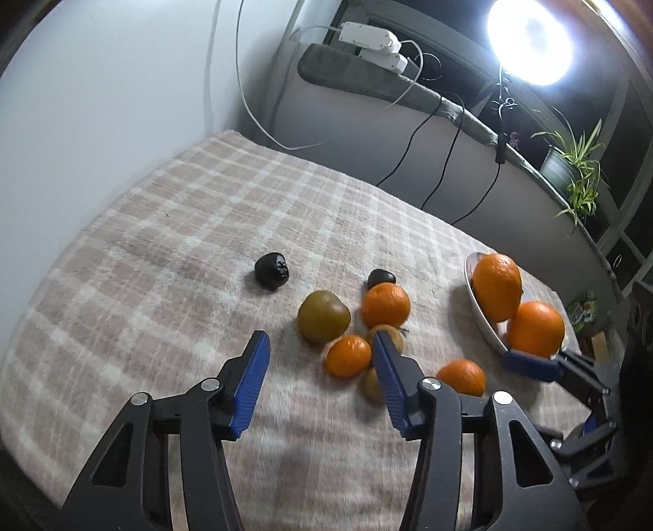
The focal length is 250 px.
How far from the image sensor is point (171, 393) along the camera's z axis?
10.3 cm

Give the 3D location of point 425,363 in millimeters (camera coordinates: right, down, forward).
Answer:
(80, 71, 173)

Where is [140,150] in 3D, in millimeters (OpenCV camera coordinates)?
(-186, -124, 185)

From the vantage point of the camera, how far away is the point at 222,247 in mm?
184

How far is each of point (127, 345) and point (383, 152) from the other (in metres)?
0.505

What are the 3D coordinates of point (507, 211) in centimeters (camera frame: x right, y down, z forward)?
(44.1, -14.2, 46.2)

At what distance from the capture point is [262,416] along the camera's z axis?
0.374ft

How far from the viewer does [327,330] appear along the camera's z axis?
0.147 metres

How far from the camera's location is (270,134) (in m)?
0.479

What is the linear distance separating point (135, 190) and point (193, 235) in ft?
0.331

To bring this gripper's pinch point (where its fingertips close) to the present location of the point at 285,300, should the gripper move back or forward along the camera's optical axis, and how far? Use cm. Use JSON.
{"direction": "forward", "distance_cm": 4.3}

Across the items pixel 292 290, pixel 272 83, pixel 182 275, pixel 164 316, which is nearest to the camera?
pixel 164 316

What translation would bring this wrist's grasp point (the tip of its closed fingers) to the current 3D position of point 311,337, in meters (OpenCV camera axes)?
(-0.006, 0.006, 0.020)

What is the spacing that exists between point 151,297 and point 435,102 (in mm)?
524

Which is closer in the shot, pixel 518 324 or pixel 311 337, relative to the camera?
pixel 311 337

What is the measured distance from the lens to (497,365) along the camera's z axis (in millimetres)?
197

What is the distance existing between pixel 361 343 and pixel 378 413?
4.8 centimetres

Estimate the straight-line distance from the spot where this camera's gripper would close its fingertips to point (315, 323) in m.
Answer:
0.017

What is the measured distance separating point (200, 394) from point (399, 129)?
1.669ft

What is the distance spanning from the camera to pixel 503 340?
22.1 centimetres

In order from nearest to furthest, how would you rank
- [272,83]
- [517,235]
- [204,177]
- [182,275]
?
[182,275]
[204,177]
[272,83]
[517,235]

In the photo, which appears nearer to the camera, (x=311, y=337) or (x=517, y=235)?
(x=311, y=337)

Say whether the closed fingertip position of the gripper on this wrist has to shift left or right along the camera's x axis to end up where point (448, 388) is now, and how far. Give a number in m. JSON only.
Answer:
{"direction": "right", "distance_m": 0.043}

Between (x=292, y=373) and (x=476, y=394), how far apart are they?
0.123m

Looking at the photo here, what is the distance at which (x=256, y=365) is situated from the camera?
0.306ft

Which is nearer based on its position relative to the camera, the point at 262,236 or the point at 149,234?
the point at 149,234

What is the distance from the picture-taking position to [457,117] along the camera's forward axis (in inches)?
14.53
